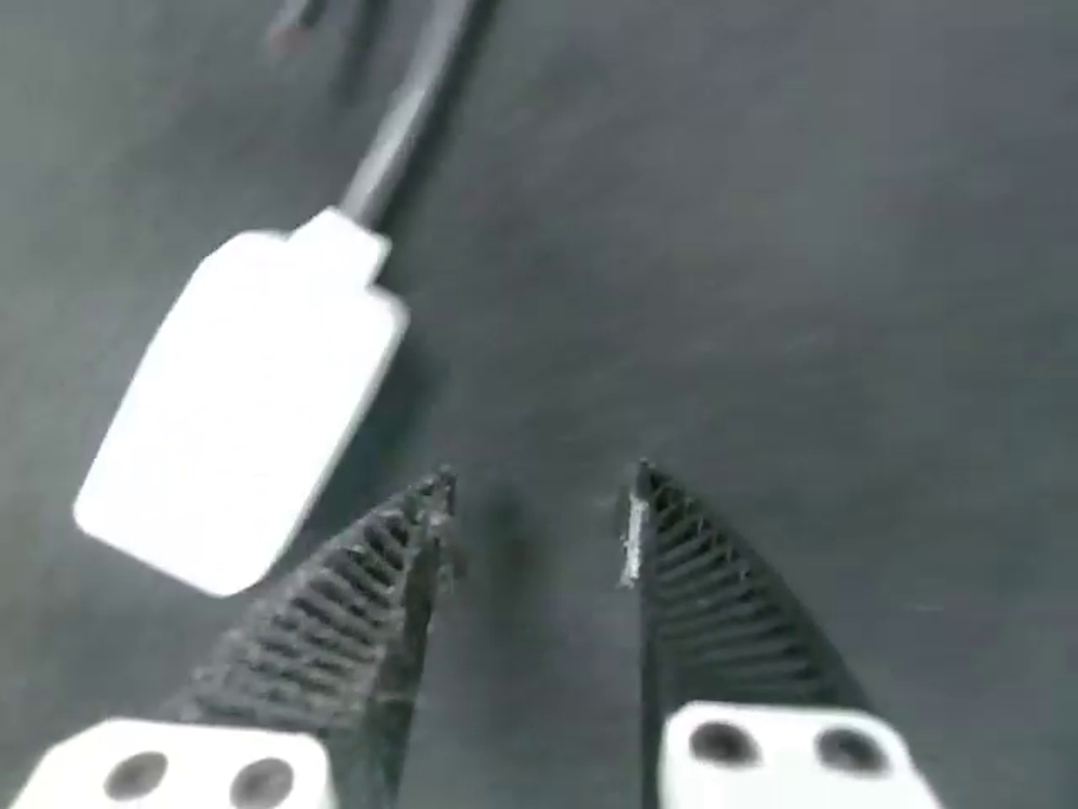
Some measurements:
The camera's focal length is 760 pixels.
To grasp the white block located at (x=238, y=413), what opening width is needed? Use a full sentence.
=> The physical width of the white block located at (x=238, y=413) comes out to 3.3 centimeters.
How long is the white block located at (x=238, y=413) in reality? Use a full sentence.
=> In real life, the white block located at (x=238, y=413) is about 6.3 centimeters long.
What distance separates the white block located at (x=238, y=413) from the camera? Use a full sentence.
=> From the viewpoint of this photo, the white block located at (x=238, y=413) is 11.8 centimeters away.
